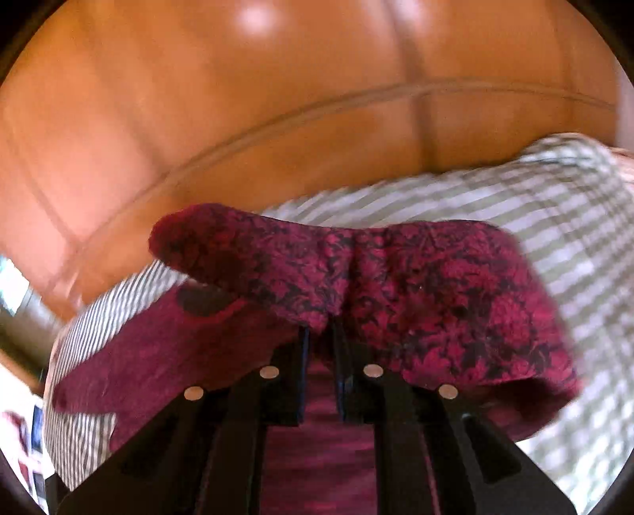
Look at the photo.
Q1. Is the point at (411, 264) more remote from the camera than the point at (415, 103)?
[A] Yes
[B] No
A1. [B] No

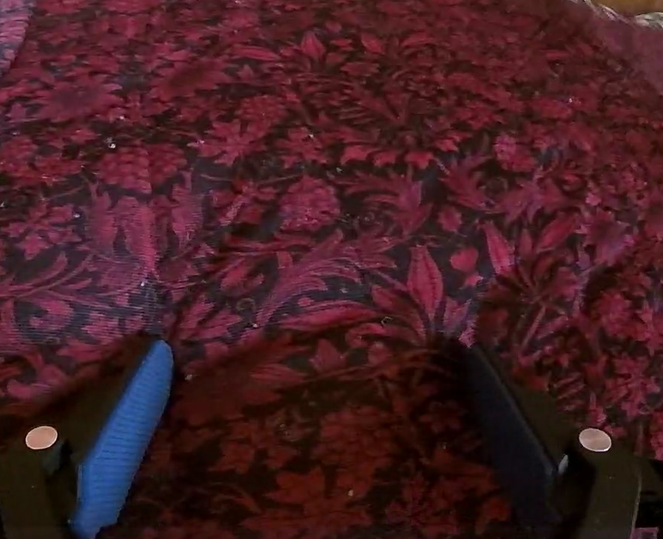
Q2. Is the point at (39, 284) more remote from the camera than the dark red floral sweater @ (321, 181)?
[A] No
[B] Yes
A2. [A] No

